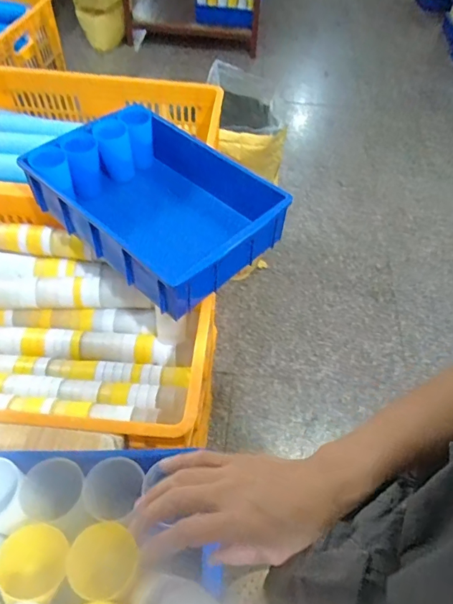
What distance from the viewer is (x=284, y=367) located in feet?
4.951

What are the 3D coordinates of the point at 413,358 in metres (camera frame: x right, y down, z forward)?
(0.659, 0.198, 1.583)

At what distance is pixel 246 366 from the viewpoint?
150.4 centimetres

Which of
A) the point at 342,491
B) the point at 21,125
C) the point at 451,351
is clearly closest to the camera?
the point at 342,491

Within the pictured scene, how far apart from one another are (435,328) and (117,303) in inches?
49.93

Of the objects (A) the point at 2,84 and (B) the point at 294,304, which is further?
(B) the point at 294,304

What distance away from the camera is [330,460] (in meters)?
0.364

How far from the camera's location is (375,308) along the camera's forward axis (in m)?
1.680

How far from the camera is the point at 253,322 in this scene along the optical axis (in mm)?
1604

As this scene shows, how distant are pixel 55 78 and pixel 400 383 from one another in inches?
55.06

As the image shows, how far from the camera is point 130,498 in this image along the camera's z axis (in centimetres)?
45.8

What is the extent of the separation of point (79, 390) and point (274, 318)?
3.166ft

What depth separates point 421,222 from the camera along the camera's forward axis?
2.005 m

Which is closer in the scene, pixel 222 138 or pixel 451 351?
pixel 222 138

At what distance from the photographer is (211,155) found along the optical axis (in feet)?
2.713

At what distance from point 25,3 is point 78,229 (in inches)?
47.24

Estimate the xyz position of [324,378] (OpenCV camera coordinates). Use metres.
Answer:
(0.326, 0.255, 1.501)

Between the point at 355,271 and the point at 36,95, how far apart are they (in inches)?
49.66

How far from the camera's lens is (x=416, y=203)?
6.723ft

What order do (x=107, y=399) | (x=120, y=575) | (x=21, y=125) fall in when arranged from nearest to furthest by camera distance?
(x=120, y=575) < (x=107, y=399) < (x=21, y=125)

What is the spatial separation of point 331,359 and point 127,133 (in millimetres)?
1022

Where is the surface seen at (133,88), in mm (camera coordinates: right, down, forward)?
(-246, -564, 1191)

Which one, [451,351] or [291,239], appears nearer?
[451,351]
